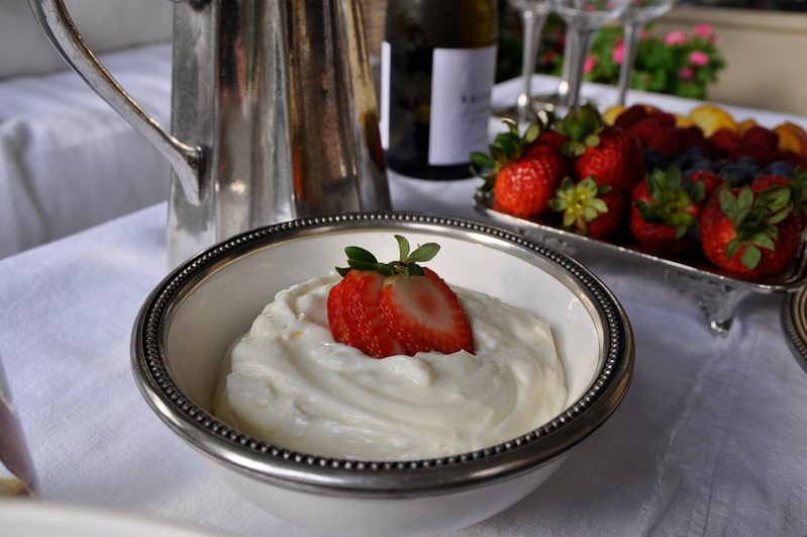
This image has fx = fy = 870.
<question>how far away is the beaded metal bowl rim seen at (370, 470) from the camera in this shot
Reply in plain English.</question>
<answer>From the viewpoint of this photo, the beaded metal bowl rim seen at (370, 470) is 25.3cm away.</answer>
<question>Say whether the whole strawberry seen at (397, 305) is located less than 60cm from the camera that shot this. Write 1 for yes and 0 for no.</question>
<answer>1</answer>
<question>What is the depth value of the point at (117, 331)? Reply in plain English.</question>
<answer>From where the picture was taken, the point at (117, 331) is about 38.7cm away.</answer>
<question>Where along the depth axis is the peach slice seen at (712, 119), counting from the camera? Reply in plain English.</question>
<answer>In this image, the depth of the peach slice seen at (712, 119) is roughly 58.1cm.</answer>
